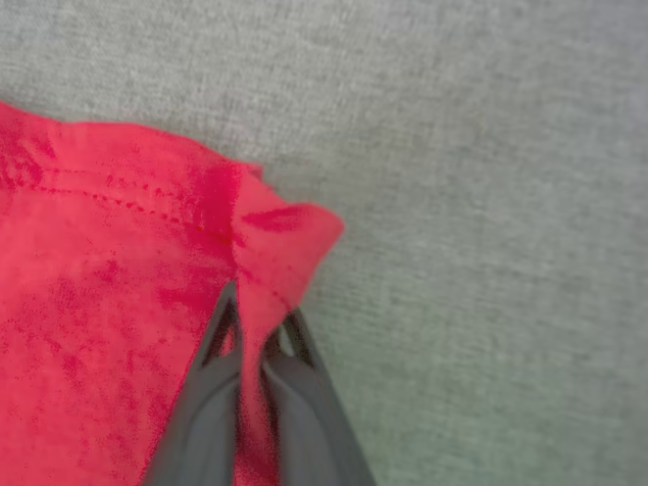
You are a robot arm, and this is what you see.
- Along the viewing direction, how far away is the spot at <4, 81>? A rough figure will do.
- Maybe 111 millimetres.
- the depth at the spot at <27, 345>? A rough figure will do.
- I'd estimate 103 millimetres.
- How far back from the lens is the spot at <382, 2>? A rough figure will do.
- I'd say 126 millimetres.
- What's the camera depth reading for the spot at <455, 128>? A rough figure will do.
- Roughly 124 millimetres.
- Estimate the true distance between the spot at <455, 128> and the spot at <558, 19>. A rough figure will do.
- I get 40 millimetres.
